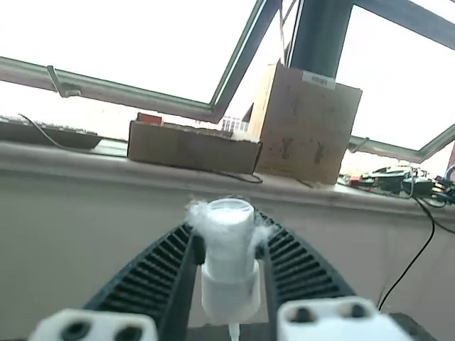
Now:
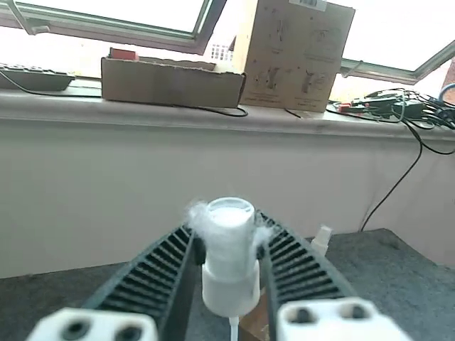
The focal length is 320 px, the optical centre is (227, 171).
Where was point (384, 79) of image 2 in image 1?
[390, 156]
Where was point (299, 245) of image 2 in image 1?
on the gripper
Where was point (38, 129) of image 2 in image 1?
[61, 183]
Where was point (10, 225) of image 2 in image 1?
[16, 278]
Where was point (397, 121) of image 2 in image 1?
[408, 198]
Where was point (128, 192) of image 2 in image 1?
[138, 251]
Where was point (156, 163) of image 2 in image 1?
[169, 223]
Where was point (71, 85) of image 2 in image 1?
[100, 145]
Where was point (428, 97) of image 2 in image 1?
[435, 176]
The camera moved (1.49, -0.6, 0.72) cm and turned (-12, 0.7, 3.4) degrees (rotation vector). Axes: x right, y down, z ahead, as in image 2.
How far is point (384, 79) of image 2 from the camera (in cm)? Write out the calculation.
Match in image 1: (390, 156)
Lens distortion: small
With the camera's turn undone = (390, 156) rotated by (12, -0.7, -3.4) degrees = (388, 77)
Parallax in x = 388 - 384 = 4 px, too small to triangulate
Depth: about 87.2 cm
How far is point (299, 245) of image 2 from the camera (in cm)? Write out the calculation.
Match in image 1: it moves with the camera, so can't triangulate
Depth: about 10.5 cm
